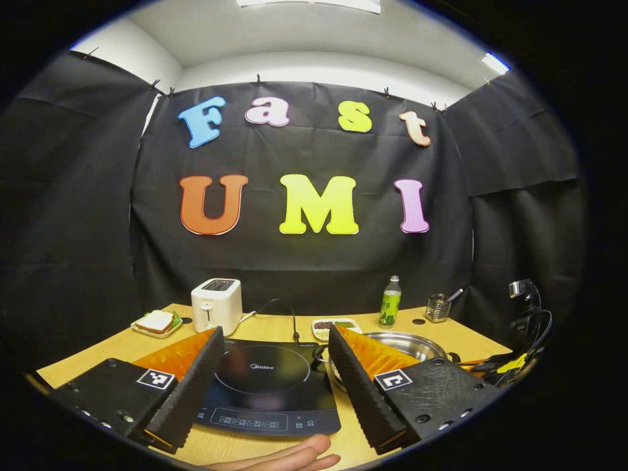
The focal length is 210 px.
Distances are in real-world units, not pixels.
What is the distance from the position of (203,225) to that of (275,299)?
18.73 inches

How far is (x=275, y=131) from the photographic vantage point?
2.870 ft

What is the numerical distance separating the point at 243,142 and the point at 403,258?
95.9 centimetres

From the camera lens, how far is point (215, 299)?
488 mm

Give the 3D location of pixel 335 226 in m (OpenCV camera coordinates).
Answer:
(0.096, -0.047, 0.905)

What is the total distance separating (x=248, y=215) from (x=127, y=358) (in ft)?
2.46

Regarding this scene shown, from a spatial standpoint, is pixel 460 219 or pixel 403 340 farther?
pixel 460 219

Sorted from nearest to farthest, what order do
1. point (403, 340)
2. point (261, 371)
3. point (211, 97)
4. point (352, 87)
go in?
point (261, 371) → point (403, 340) → point (211, 97) → point (352, 87)

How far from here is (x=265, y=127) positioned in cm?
86.8

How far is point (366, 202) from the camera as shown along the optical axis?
0.93m

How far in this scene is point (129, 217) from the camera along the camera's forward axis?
2.201 ft

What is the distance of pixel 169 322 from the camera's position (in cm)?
43.8

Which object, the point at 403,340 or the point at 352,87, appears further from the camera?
the point at 352,87

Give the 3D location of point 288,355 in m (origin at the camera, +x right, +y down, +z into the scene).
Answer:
(-0.046, 0.311, 0.403)

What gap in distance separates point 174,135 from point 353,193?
970 millimetres

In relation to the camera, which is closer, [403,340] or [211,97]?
[403,340]

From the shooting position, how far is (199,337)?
0.363ft

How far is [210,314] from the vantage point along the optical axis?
479 mm

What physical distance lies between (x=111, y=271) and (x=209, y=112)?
100.1 cm

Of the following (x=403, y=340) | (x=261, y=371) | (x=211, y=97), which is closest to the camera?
(x=261, y=371)

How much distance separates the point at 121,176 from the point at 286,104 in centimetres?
92.0

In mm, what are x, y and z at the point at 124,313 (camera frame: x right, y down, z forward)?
(-781, 380, 546)

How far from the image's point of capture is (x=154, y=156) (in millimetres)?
755
